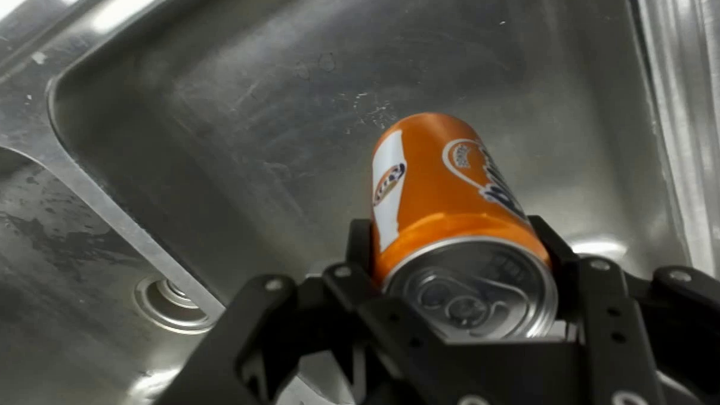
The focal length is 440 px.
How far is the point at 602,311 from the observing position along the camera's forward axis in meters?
0.09

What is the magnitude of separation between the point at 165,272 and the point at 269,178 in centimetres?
13.7

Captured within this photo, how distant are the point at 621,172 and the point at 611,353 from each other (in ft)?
1.22

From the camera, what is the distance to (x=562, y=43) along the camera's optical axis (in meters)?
0.35

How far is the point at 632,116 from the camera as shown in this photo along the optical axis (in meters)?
0.30

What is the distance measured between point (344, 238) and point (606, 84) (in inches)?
11.62

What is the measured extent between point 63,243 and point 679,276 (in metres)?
0.63

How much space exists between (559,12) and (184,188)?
13.54 inches

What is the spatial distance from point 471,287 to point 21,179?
54.8 centimetres

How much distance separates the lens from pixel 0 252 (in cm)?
56.0

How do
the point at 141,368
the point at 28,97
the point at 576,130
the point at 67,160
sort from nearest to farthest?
the point at 28,97, the point at 67,160, the point at 576,130, the point at 141,368

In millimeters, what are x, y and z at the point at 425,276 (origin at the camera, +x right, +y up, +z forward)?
(20, -22, 132)

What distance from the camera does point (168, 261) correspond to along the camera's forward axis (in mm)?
361

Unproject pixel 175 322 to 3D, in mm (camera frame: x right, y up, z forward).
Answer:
(-264, -172, 631)

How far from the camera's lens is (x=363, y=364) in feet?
0.33

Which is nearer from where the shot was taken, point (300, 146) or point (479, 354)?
point (479, 354)

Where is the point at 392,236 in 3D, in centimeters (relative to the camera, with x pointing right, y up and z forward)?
(1.0, -1.1, 13.8)

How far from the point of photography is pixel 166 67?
15.05 inches

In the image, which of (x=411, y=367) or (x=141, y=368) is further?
(x=141, y=368)

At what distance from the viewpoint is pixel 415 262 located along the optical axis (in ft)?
0.42

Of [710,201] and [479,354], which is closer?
[479,354]

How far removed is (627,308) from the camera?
93mm

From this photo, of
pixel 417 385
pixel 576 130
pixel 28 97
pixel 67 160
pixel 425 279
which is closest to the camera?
pixel 417 385
